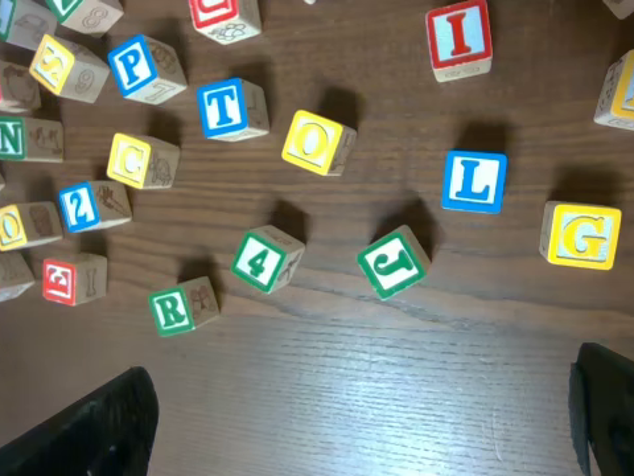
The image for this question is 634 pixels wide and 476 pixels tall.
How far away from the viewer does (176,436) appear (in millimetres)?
341

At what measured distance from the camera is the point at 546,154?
0.740 ft

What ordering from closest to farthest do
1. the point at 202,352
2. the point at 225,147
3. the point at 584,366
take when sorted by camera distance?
the point at 584,366 < the point at 225,147 < the point at 202,352

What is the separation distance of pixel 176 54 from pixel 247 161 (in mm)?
89

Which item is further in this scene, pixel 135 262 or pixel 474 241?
pixel 135 262

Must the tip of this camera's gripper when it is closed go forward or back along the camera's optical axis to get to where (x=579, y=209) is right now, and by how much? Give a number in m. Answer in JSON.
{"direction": "forward", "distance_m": 0.102}

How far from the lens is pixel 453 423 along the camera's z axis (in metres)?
0.263

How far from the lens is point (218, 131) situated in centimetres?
25.9

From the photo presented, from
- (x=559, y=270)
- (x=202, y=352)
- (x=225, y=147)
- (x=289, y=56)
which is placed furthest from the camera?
(x=202, y=352)

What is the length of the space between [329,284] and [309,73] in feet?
0.439

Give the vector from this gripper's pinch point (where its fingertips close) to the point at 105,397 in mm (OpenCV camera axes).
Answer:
(-47, -5, -11)

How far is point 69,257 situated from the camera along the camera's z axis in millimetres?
331

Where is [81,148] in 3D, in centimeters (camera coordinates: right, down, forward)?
(-17.7, -6.7, 33.6)

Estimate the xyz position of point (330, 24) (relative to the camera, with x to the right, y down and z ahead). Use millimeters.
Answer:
(9, -129, 258)

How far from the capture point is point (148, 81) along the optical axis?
272 millimetres

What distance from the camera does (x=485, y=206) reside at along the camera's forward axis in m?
0.212

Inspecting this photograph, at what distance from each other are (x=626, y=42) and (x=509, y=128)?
0.070 meters

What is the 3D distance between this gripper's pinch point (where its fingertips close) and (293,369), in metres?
0.212

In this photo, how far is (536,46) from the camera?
0.723 feet

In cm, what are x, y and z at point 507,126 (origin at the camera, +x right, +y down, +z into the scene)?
(10.7, -6.2, 23.1)

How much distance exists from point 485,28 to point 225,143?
17.4 centimetres

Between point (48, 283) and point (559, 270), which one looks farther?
point (48, 283)

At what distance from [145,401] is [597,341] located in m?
0.237

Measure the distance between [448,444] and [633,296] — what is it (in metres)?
0.141

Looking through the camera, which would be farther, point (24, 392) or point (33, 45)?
point (24, 392)

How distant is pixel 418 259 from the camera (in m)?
0.228

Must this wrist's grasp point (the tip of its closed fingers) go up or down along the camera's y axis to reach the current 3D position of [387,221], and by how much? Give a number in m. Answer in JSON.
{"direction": "up", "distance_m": 0.045}
